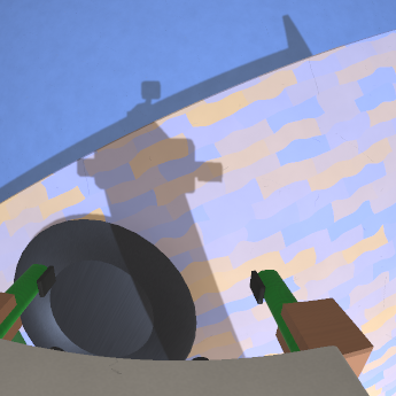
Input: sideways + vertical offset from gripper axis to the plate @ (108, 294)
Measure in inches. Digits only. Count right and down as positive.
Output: (-2.7, +5.1)
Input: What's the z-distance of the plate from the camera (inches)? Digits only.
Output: 13.3
